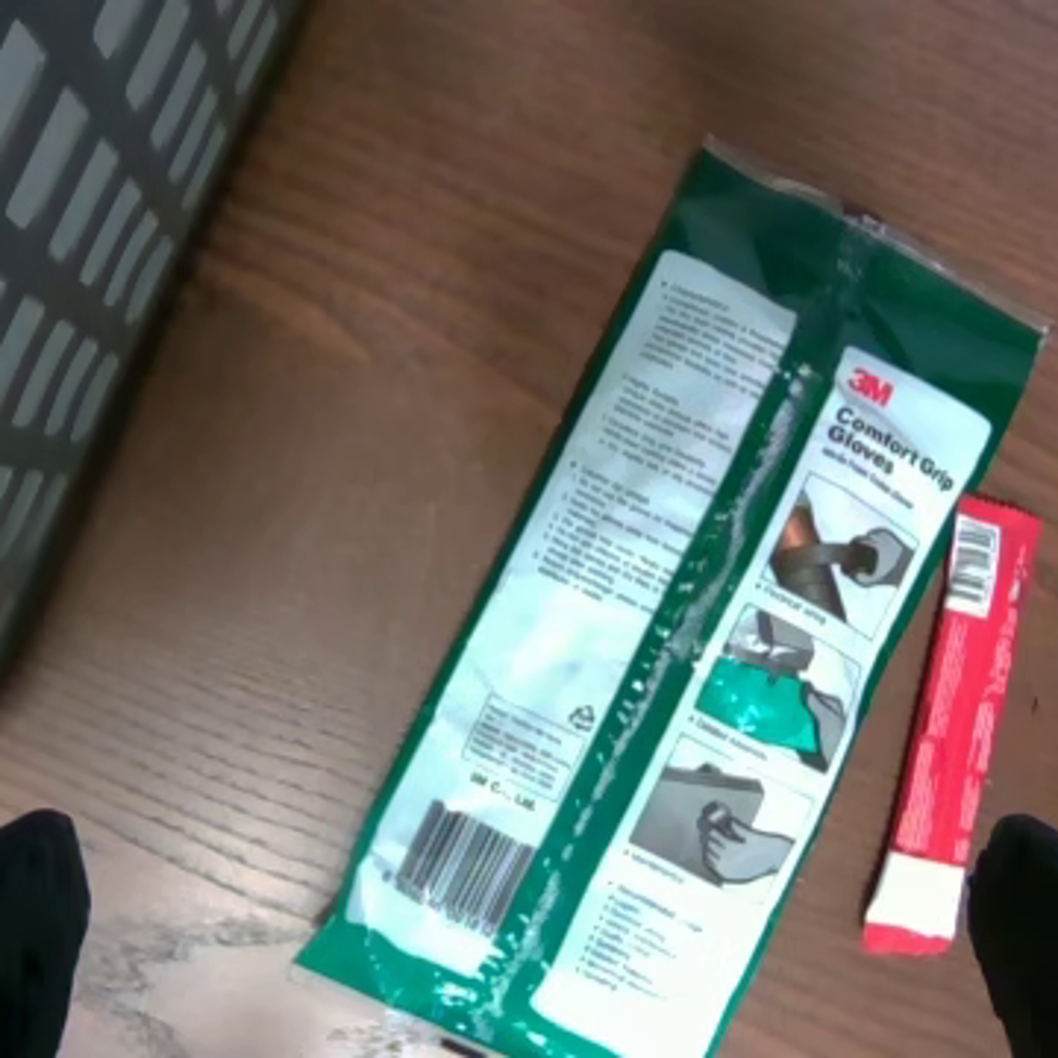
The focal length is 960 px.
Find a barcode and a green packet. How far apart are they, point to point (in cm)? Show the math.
Barcode: pixel (465, 865), depth: about 30.2 cm
Green packet: pixel (589, 827), depth: about 30.5 cm
Offset in the image plane: about 4.1 cm
Depth offset = 30.5 - 30.2 = 0.3 cm
Total distance = sqrt(offset in the image plane^2 + depth offset^2) = sqrt(4.1^2 + 0.3^2) = 4.1 cm
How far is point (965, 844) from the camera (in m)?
0.32
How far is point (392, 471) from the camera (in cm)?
31.9
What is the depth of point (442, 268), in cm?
32.3
